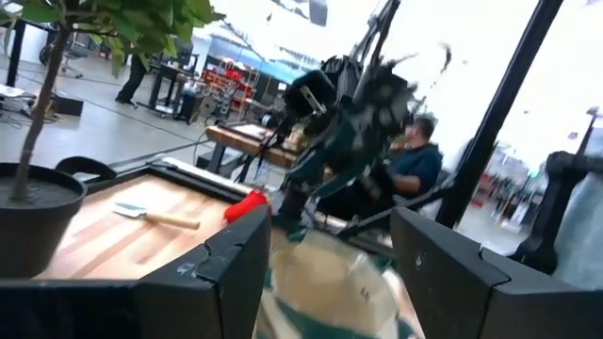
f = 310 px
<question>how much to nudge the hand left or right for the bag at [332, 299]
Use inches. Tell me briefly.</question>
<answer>0.9 inches to the right, roughly.</answer>
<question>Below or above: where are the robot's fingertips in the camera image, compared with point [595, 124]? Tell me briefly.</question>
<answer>The robot's fingertips appear below point [595, 124] in the camera image.</answer>
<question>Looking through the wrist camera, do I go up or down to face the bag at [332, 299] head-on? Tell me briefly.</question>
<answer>The answer is down.</answer>
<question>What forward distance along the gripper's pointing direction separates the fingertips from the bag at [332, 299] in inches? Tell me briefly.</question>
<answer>The bag at [332, 299] is 7.2 inches ahead.</answer>
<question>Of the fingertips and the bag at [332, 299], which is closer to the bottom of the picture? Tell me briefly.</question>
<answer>The bag at [332, 299] is closer to the bottom edge than the fingertips.</answer>
